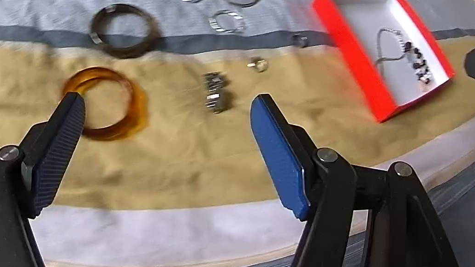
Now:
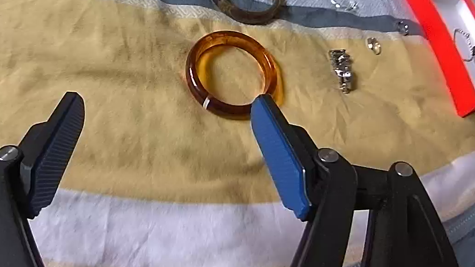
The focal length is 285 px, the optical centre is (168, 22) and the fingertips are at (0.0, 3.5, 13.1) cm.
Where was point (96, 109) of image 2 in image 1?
out of view
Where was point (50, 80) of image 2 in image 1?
out of view
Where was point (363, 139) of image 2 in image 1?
[229, 156]
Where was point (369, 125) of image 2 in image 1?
[236, 143]
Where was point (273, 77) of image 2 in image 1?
[136, 104]
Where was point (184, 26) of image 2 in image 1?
[64, 65]
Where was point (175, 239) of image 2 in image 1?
[49, 232]
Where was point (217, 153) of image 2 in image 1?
[77, 168]
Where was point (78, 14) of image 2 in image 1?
out of view
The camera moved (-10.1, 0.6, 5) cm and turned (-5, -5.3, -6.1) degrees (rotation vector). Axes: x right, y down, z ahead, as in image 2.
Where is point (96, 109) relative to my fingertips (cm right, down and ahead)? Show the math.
Match in image 1: out of view, so can't triangulate
Estimated depth ≈ 19.1 cm
Right of the camera ≈ -5.1 cm
Down from the camera ≈ 6.2 cm
Offset = (right, down, depth) - fingertips = (-5.1, 6.2, 19.1) - (0.0, 3.5, 13.1) = (-5.1, 2.7, 6.0) cm
Is that point where the fingertips would close? no
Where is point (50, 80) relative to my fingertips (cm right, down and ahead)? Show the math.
Match in image 1: out of view, so can't triangulate
Estimated depth ≈ 20.1 cm
Right of the camera ≈ -9.0 cm
Down from the camera ≈ 4.4 cm
Offset = (right, down, depth) - fingertips = (-9.0, 4.4, 20.1) - (0.0, 3.5, 13.1) = (-9.0, 0.9, 7.0) cm
Is that point where the fingertips would close? no
